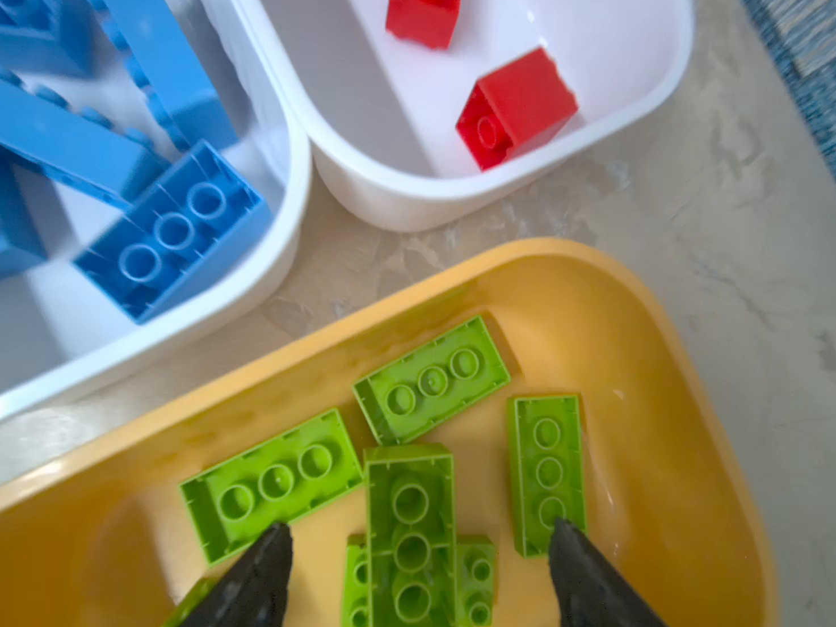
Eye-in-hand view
<question>Suppose the blue brick near (x=197, y=219) is pushed on its right side, camera view. Does it slide toward the red lego near (x=519, y=108)?</question>
<answer>No.</answer>
<question>Which way in the image would the red lego near (x=519, y=108) need to slide to cover the blue lego near (x=137, y=20), left or right?</question>
<answer>Left.</answer>
<question>A vertical line starts at the photo's centre and slides sideways. To cross the blue lego near (x=137, y=20) before reaching a side edge, which way should it slide, left or right?</question>
<answer>Left.</answer>
